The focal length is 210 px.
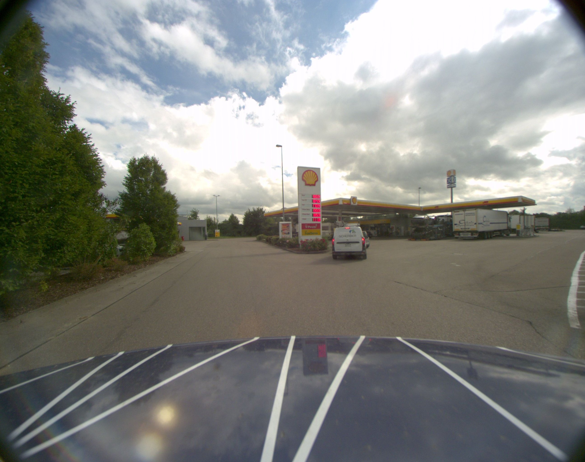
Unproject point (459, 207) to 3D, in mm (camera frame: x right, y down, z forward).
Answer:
(29310, -4529, 36275)

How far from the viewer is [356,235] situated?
35.1 feet

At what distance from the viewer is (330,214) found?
45.0 meters

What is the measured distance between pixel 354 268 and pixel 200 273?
263 inches

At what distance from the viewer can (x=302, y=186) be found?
1738cm

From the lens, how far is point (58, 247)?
12.0 feet

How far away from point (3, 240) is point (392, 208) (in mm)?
39038

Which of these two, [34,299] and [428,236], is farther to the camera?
[428,236]

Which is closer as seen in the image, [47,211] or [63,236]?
[47,211]

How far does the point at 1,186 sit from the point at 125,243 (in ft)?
26.0

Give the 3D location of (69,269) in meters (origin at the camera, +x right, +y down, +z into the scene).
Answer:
(-4.91, 0.78, 4.49)

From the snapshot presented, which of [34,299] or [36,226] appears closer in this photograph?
[36,226]

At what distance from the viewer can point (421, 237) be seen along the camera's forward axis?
2921 cm

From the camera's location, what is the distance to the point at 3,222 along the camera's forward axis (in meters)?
2.93

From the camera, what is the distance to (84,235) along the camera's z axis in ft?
15.3

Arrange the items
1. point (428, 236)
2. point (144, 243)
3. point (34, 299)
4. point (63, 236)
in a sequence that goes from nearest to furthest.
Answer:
1. point (63, 236)
2. point (34, 299)
3. point (144, 243)
4. point (428, 236)

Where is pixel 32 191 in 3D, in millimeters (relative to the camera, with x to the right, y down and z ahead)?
(-4152, -667, 3264)

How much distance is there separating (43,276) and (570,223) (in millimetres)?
133372

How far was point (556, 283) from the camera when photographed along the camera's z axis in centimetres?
606

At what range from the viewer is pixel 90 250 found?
4.99 meters

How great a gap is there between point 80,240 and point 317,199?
15195mm

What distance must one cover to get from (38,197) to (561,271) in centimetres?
1488

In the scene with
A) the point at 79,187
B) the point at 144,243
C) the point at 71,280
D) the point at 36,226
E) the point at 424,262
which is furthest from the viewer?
the point at 424,262
